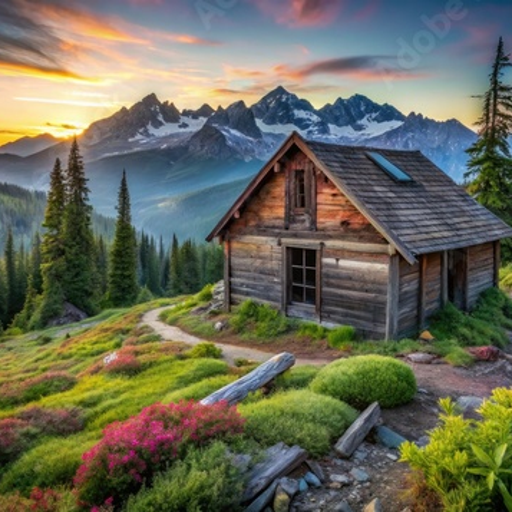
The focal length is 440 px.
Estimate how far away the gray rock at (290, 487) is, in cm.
612.7
